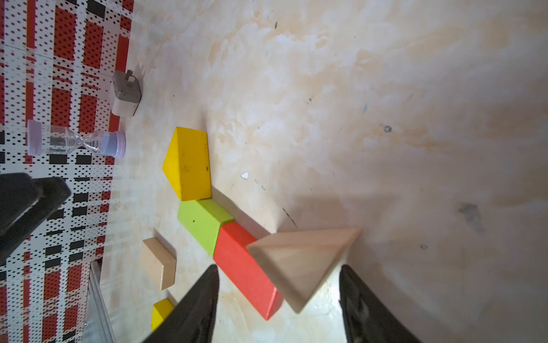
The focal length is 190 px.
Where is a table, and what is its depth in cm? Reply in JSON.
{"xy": [385, 118], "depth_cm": 9.3}
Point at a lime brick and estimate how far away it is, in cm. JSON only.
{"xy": [204, 222], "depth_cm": 15.5}
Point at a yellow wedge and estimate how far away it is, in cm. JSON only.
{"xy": [188, 163], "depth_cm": 16.0}
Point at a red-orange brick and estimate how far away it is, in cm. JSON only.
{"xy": [246, 267], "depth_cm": 12.7}
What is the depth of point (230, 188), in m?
0.159
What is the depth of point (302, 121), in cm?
11.9
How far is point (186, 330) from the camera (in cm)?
6.6
